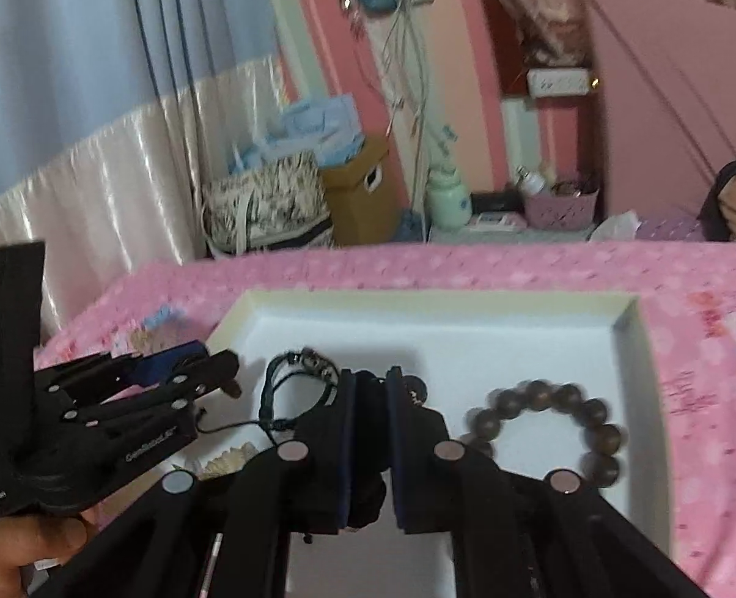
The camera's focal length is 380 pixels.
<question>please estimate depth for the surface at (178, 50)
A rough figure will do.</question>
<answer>Around 52 centimeters.</answer>
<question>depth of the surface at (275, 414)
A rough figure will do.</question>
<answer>Around 26 centimeters.</answer>
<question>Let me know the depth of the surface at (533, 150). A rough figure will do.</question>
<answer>Around 84 centimeters.</answer>
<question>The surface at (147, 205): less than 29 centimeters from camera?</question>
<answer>No.</answer>
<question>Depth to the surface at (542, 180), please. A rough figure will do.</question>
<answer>Around 81 centimeters.</answer>
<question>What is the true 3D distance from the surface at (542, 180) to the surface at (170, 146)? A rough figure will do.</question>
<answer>Around 80 centimeters.</answer>
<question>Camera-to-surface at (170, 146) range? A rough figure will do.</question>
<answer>Around 53 centimeters.</answer>
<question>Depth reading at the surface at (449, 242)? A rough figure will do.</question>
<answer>Around 92 centimeters.</answer>
